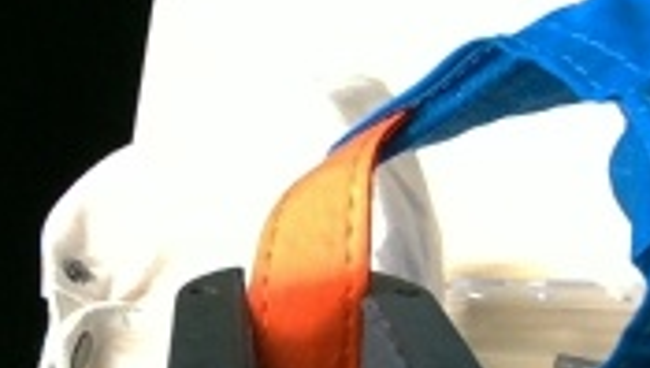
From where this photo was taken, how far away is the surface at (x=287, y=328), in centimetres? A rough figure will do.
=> Depth: 11 centimetres.
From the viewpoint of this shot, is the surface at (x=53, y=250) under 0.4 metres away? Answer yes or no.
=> yes
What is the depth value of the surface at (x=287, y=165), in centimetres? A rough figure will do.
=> The surface at (x=287, y=165) sits about 28 centimetres away.
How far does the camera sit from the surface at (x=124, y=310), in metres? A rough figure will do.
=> The surface at (x=124, y=310) sits about 0.25 metres away.
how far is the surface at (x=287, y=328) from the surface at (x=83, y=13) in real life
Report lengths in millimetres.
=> Roughly 1366 millimetres.
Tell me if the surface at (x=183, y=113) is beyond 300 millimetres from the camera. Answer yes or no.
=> yes
